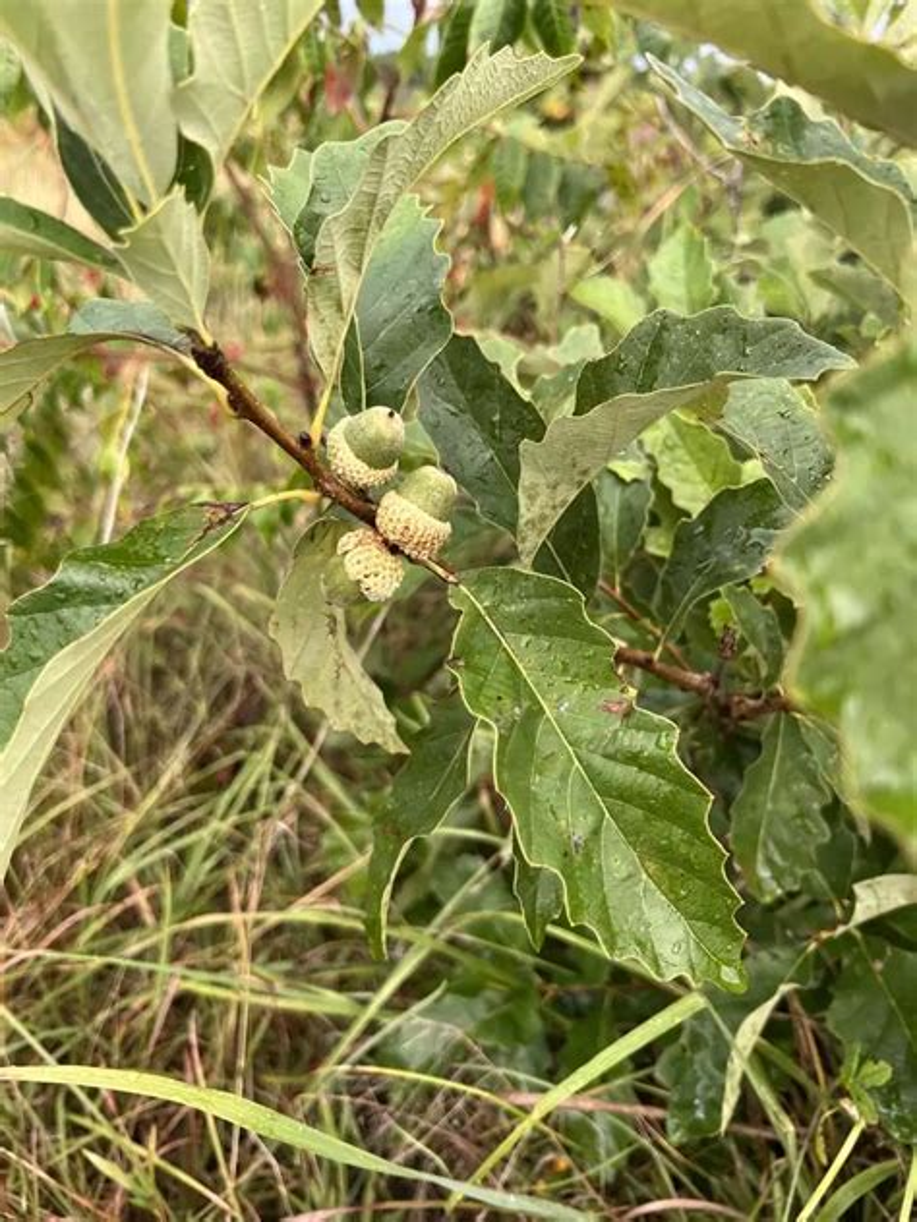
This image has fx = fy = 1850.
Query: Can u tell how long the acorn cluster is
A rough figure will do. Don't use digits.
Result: four centimetres
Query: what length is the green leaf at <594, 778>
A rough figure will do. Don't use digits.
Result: ten centimetres
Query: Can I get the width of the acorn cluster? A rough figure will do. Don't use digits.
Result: three centimetres
